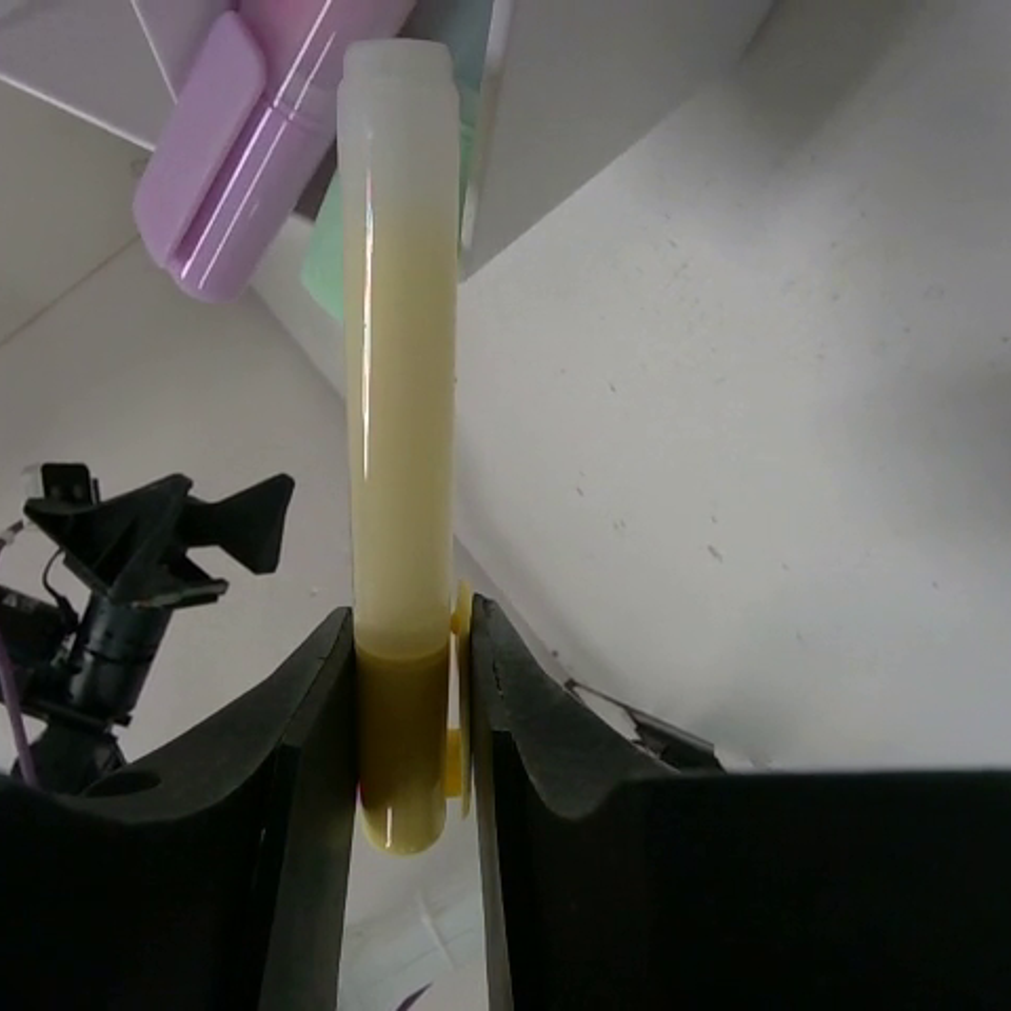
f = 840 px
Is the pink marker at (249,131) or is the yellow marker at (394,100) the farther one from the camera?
the pink marker
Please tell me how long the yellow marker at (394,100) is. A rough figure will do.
around 0.11 m
